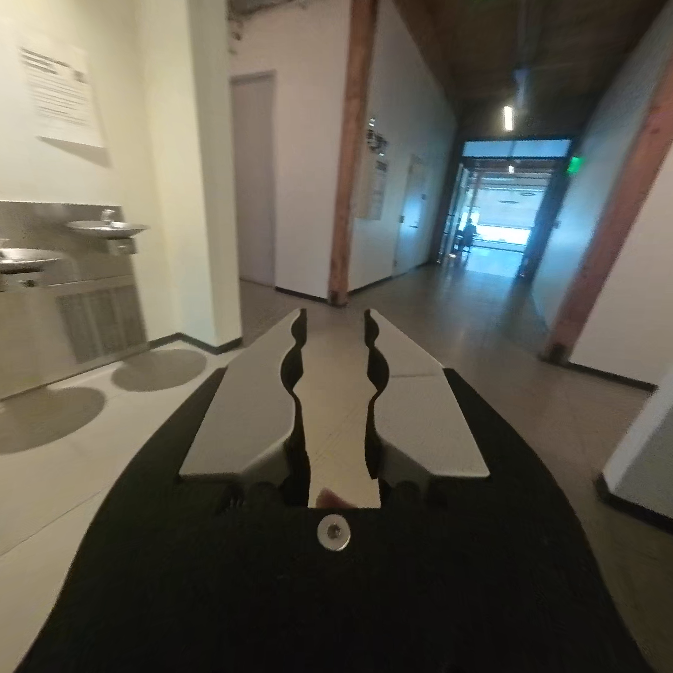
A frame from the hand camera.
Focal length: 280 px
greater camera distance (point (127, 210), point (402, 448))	point (127, 210)
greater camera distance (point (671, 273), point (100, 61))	point (671, 273)
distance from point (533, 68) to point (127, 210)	6.04 meters
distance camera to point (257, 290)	3.96 meters
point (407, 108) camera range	3.96 meters
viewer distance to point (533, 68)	4.35 meters
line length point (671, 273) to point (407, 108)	3.65 meters
